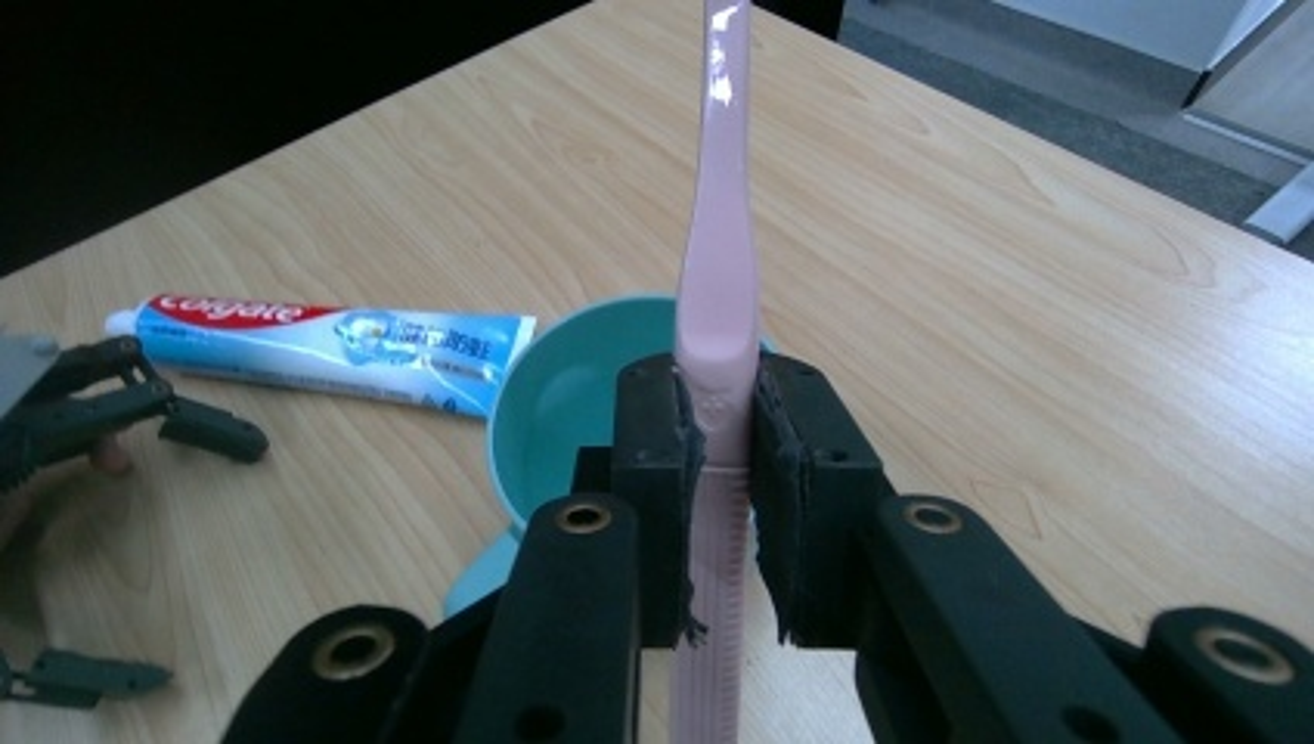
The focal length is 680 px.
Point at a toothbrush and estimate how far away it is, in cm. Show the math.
Location: (717, 280)
Endpoints: (679, 371), (753, 372)
Apparent size = sqrt((753 - 679)^2 + (372 - 371)^2) = 74 px
Physical size: about 1.1 cm
Distance from the camera = focal length * physical size / apparent size = 680 * 1.1 / 74 = 10.1 cm
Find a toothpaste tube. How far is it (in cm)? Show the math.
Location: (416, 358)
Endpoints: (316, 389), (321, 308)
Apparent size = sqrt((321 - 316)^2 + (389 - 308)^2) = 81 px
Physical size: about 3.8 cm
Distance from the camera = focal length * physical size / apparent size = 680 * 3.8 / 81 = 31.9 cm
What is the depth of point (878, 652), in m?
0.07
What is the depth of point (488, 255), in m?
0.37
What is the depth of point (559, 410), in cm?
22.0
